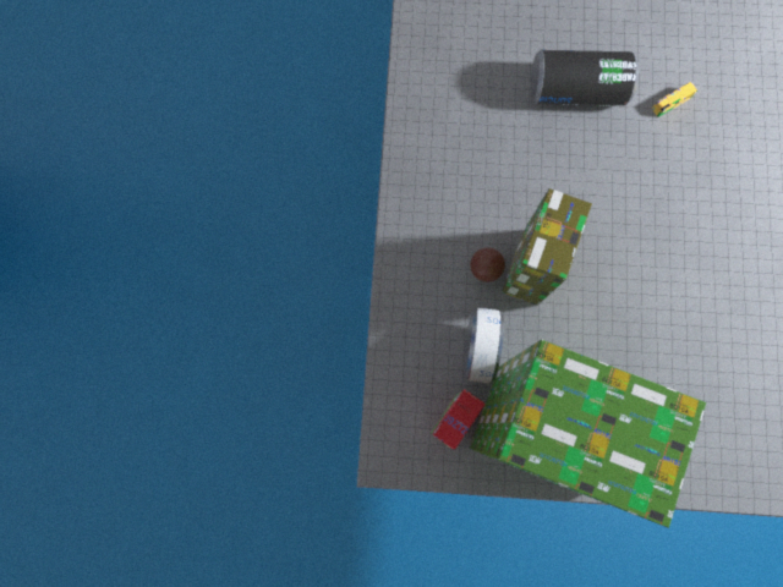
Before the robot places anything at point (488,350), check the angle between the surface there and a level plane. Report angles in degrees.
roughly 14°

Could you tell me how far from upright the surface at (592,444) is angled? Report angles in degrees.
roughly 90°

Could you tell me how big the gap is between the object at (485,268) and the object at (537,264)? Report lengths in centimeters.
roughly 0.7 cm

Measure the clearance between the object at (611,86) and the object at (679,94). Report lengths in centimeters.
roughly 3.7 cm

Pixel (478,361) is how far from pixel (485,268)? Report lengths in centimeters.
roughly 12.2 cm

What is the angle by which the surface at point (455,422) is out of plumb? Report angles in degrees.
roughly 90°

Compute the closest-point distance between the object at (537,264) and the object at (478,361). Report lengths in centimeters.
roughly 3.3 cm

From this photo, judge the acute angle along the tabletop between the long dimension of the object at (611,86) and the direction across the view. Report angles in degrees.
roughly 2°

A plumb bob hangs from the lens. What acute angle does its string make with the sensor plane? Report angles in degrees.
roughly 78°

